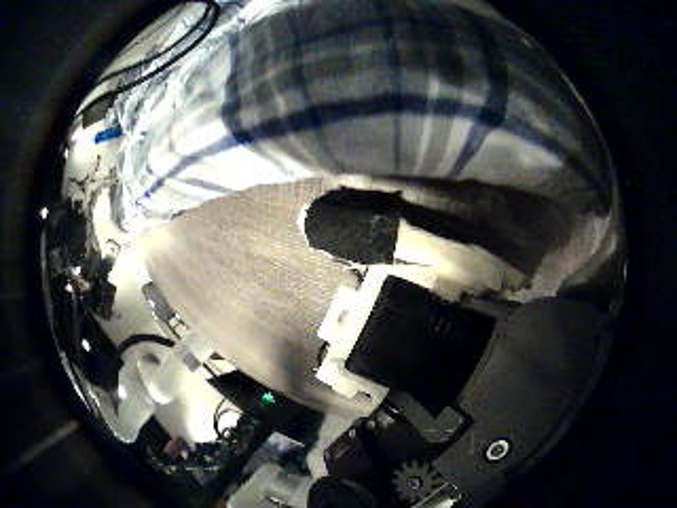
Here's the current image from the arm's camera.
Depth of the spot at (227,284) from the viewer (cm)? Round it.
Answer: About 10 cm.
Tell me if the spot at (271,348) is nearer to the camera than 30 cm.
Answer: Yes.
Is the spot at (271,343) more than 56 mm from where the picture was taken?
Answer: Yes.
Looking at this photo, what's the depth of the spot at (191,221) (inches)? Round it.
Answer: About 4 in.
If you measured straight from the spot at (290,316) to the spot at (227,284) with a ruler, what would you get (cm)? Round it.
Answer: About 6 cm.
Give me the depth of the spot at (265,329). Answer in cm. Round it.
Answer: About 11 cm.
